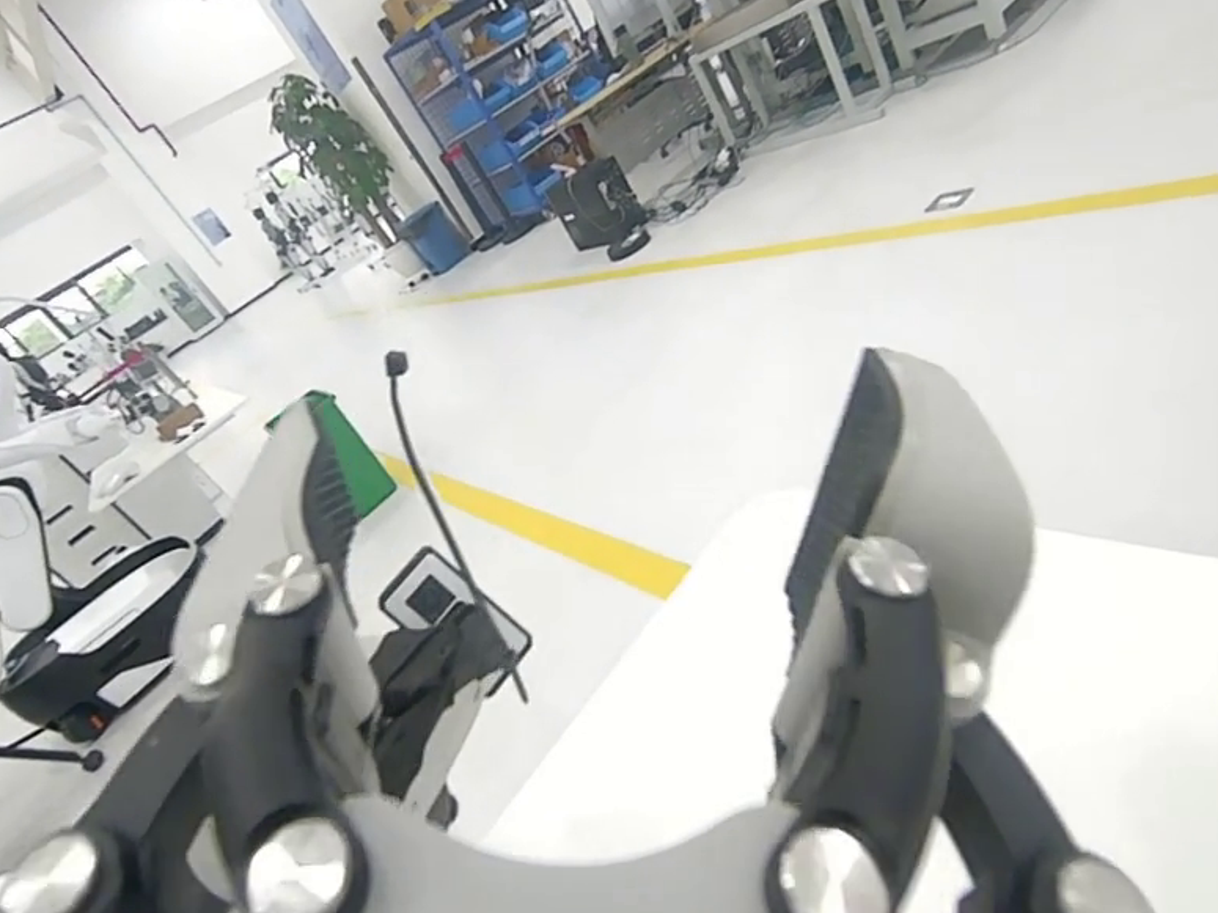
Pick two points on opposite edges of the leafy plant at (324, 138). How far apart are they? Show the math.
Actual size: about 117.0 cm
Opposite edges: (274, 92), (389, 198)
Size in pixels = sqrt((389 - 274)^2 + (198 - 92)^2) = 156 px
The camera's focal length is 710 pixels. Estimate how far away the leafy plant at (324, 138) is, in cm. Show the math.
Distance = focal length * actual size / size in pixels = 710 * 117.0 / 156 = 532.5 cm
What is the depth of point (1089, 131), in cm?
219.6
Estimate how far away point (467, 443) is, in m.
2.74
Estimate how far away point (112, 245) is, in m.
6.44
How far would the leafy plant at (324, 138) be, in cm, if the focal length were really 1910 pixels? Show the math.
Distance = focal length * actual size / size in pixels = 1910 * 117.0 / 156 = 1432.5 cm
